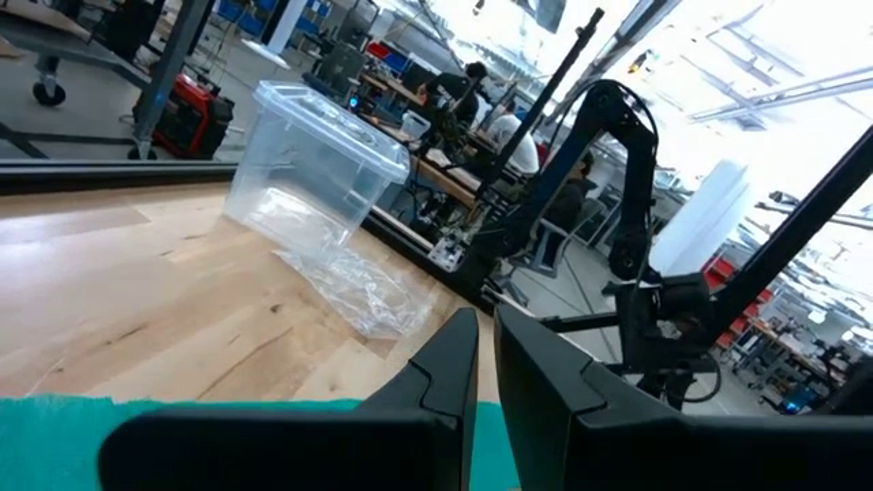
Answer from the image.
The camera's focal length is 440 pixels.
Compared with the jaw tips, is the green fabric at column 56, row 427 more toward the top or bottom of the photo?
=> The green fabric at column 56, row 427 is nearer the bottom of the photo than the jaw tips.
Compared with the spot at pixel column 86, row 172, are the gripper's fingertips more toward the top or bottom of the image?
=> The gripper's fingertips are closer to the bottom edge than the spot at pixel column 86, row 172.
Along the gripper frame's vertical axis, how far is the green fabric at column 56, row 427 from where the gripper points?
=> It's 11.3 cm down.
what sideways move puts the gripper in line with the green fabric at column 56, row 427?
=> Best guess: 21.4 cm to the left.
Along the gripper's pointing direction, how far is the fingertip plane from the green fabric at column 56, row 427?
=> 8.9 cm from the fingertips.
